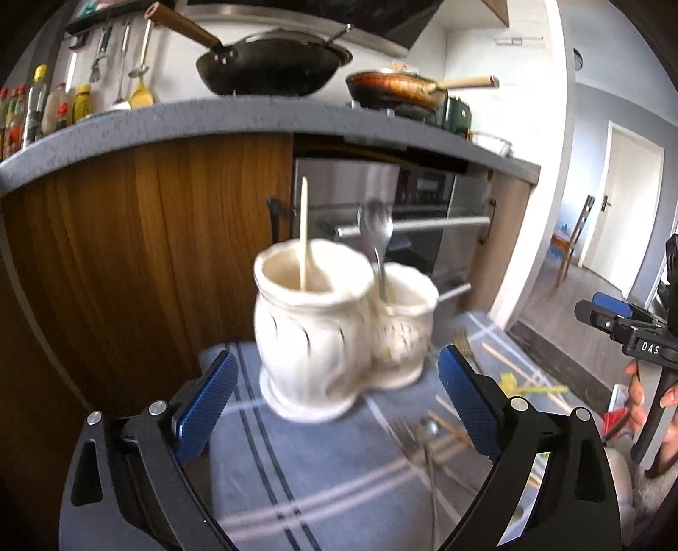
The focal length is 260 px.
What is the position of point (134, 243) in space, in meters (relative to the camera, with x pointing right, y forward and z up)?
(-0.261, 0.254, 0.047)

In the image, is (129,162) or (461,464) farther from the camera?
(129,162)

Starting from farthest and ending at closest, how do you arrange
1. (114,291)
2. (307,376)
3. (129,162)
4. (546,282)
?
(546,282)
(114,291)
(129,162)
(307,376)

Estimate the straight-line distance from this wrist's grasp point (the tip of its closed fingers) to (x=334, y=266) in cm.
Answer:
9.0

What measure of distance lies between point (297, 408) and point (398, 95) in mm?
723

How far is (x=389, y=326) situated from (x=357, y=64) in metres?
1.044

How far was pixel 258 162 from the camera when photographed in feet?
0.993

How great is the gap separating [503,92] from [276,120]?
3.763ft

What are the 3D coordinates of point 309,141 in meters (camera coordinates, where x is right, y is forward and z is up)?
(-0.048, 0.370, 0.220)

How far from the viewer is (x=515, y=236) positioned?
3.037 ft

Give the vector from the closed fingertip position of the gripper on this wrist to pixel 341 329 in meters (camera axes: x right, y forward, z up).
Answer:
(0.002, 0.037, 0.003)

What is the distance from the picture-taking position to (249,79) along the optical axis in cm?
38.2

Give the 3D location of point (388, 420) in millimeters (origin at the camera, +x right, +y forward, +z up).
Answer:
(50, 234, -142)

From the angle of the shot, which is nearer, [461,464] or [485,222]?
[461,464]

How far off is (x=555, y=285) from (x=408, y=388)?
91.08 inches

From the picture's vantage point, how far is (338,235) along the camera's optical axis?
1.232 feet

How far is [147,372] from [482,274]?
106.4cm

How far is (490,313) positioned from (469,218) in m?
0.767

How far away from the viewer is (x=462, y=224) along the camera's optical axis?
0.547m

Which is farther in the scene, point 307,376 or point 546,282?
point 546,282

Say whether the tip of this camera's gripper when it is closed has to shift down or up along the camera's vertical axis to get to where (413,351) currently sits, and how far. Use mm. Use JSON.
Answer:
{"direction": "down", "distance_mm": 29}

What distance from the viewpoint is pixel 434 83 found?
51.3cm

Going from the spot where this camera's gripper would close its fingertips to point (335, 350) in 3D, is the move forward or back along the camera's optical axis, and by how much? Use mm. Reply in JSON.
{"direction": "forward", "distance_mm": 40}

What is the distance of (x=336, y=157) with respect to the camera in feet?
1.238

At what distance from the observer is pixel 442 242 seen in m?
0.607

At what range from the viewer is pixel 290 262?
0.664 feet

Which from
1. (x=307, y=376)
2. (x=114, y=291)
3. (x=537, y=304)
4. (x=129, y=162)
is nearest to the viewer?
(x=307, y=376)
